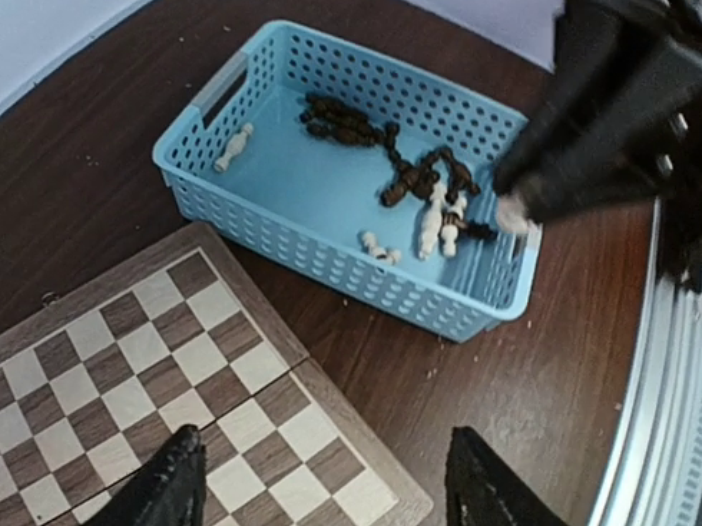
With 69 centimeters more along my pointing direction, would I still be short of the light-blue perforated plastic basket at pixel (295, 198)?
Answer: No.
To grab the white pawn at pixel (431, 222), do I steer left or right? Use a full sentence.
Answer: With the gripper as reference, the white pawn at pixel (431, 222) sits to the right.
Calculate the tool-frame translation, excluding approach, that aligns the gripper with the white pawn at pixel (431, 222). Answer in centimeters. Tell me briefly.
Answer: Shift 9.3 centimeters to the right and 10.5 centimeters down.
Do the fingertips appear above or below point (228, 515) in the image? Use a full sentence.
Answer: In the image, the fingertips are above point (228, 515).
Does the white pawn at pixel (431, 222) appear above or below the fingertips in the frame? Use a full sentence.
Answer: The white pawn at pixel (431, 222) appears above the fingertips in the frame.
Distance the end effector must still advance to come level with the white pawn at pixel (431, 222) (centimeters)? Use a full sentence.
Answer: The white pawn at pixel (431, 222) lies ahead of the gripper tips, along the gripper axis, by 31.6 centimeters.
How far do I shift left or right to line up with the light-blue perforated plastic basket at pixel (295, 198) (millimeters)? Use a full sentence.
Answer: Seen from the wrist camera, the light-blue perforated plastic basket at pixel (295, 198) is offset from the fingertips by 29 millimeters to the left.
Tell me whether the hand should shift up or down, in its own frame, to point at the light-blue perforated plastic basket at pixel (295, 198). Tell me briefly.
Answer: It's down in the gripper's frame.
